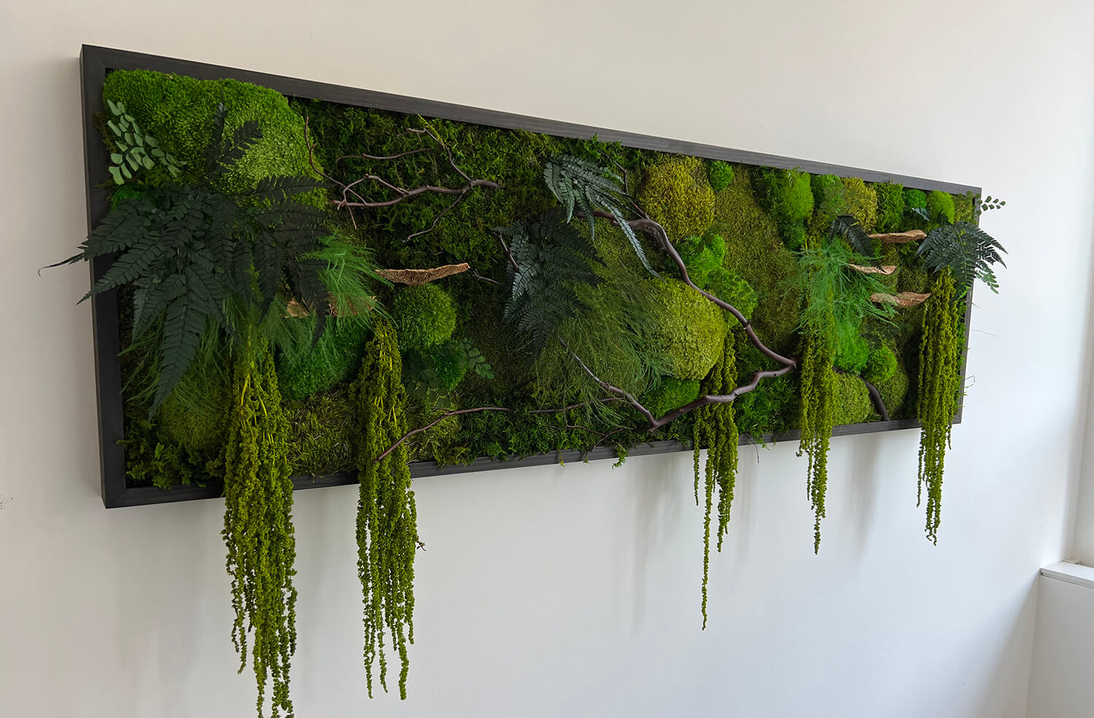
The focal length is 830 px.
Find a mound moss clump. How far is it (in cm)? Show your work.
Position in the image: (195, 120)
Edges: (103, 85), (306, 155)
Span in pixels = √((306 - 103)² + (155 - 85)²) = 215 px
True span ≈ 30.8 cm
Distance from the camera = focal length × true span / span in pixels = 830 × 30.8 / 215 = 118.9 cm
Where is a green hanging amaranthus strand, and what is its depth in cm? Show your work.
Position in the image: (384, 504)
Edges: (381, 321), (384, 687)
Span in pixels = √((384 - 381)² + (687 - 321)²) = 366 px
True span ≈ 60.4 cm
Distance from the camera = focal length × true span / span in pixels = 830 × 60.4 / 366 = 137.0 cm
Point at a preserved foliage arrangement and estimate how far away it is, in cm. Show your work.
Position in the image: (492, 319)
Edges: (92, 293), (991, 286)
Span in pixels = √((991 - 92)² + (293 - 286)²) = 899 px
True span ≈ 154.3 cm
Distance from the camera = focal length × true span / span in pixels = 830 × 154.3 / 899 = 142.5 cm
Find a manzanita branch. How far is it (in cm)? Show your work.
Position in the image: (400, 192)
Edges: (313, 168), (499, 188)
Span in pixels = √((499 - 313)² + (188 - 168)²) = 187 px
True span ≈ 30.2 cm
Distance from the camera = focal length × true span / span in pixels = 830 × 30.2 / 187 = 134.0 cm
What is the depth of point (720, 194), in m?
1.707
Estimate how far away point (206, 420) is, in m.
1.244
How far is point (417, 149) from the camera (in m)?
1.374
